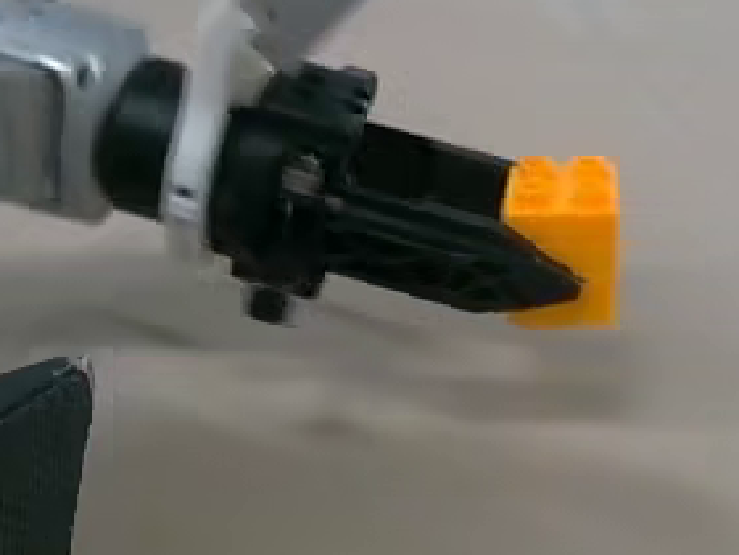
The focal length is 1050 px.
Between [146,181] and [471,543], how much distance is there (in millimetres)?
137

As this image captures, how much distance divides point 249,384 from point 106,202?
7.9cm

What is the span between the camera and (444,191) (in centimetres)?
31.5

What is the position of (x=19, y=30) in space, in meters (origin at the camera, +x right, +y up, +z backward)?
(-0.097, 0.069, -0.288)

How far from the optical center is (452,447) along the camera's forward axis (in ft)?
1.065

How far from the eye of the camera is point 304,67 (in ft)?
0.994

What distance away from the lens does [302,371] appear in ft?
1.146

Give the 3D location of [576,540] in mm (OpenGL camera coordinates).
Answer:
(59, -75, -298)

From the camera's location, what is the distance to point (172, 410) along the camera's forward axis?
331 mm

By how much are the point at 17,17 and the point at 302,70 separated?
0.082m

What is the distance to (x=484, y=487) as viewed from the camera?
31.2 centimetres

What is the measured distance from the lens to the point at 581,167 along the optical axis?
1.076 feet

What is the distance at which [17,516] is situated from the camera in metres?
0.081

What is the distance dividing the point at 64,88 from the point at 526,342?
0.179 metres

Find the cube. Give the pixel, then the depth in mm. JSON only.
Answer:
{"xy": [566, 239], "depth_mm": 312}
